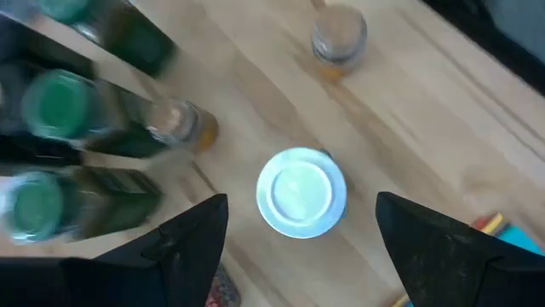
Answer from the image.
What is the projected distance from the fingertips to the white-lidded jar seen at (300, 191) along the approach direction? ~2 inches
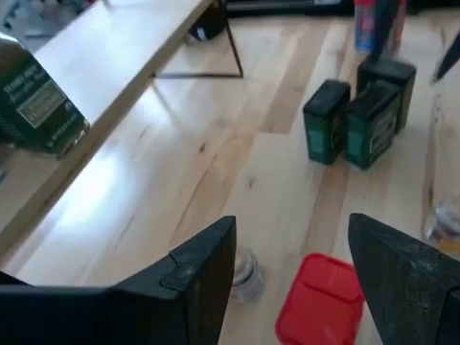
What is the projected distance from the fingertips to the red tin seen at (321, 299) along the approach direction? ~3 inches
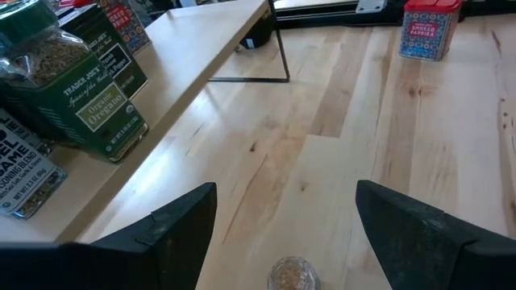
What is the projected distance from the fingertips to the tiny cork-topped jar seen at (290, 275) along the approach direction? ~2 inches
